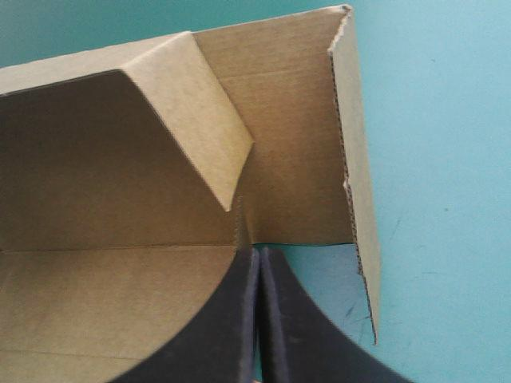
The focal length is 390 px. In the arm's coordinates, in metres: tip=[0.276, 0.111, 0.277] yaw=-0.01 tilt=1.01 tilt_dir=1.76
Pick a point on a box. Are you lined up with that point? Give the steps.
Box: pixel (107, 253)
Where the gripper would land if lowered vertically: (335, 377)
Offset right in the image ~ -0.195 m
Offset up in the image ~ 0.104 m
Image right, in the arm's axes = (cos(yaw), sin(yaw)) = (cos(-0.01), sin(-0.01)) = (1.000, -0.010)
Image up, in the arm's axes = (-sin(yaw), cos(yaw)) = (0.010, 1.000)
Move = offset right * image right + offset up * image up = -0.195 * (1.000, -0.010) + 0.104 * (0.010, 1.000) = (-0.194, 0.106) m
Target = tip + move = (0.276, 0.111) + (-0.194, 0.106) = (0.082, 0.217) m
Length of the move = sqrt((-0.194)**2 + 0.106**2) = 0.221 m
Lined up (within 0.02 m)? 0.221 >= 0.02, so no
